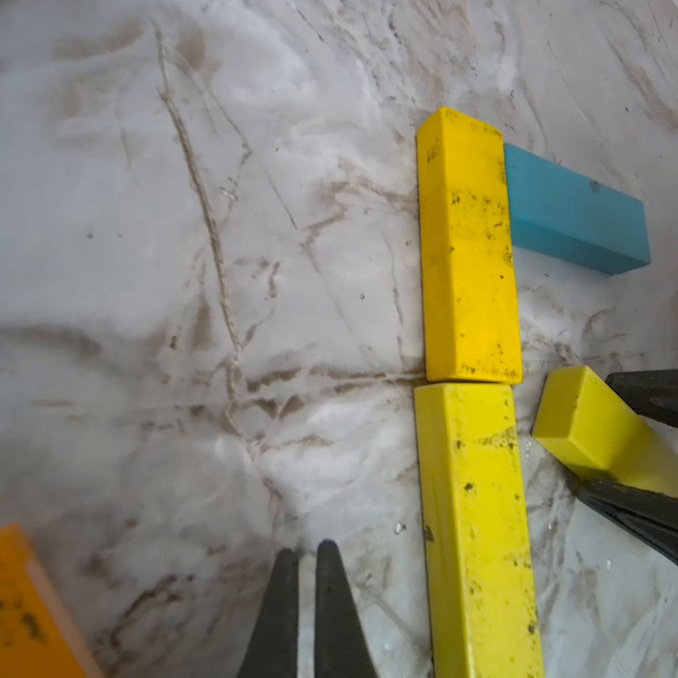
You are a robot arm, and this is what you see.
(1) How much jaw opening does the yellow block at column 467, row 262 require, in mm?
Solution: 32
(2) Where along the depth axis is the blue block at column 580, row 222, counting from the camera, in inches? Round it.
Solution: 6
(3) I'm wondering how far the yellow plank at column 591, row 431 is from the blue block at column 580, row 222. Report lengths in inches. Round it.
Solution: 3
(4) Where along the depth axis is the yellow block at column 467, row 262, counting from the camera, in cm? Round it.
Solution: 13
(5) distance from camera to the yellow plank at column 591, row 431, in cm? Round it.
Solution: 14
